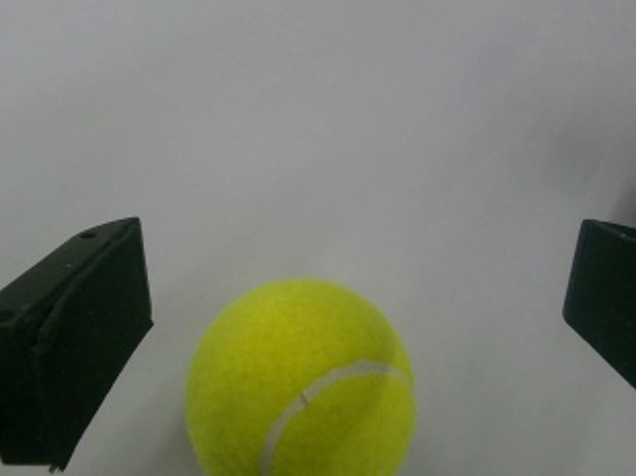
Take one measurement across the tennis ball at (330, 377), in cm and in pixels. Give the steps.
Actual size ~ 5.9 cm
Edge pixels: (189, 377), (411, 377)
Apparent size = 411 - 189 = 222 px
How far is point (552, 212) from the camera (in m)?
0.231
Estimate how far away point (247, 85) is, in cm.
22.0
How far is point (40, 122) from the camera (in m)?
0.187
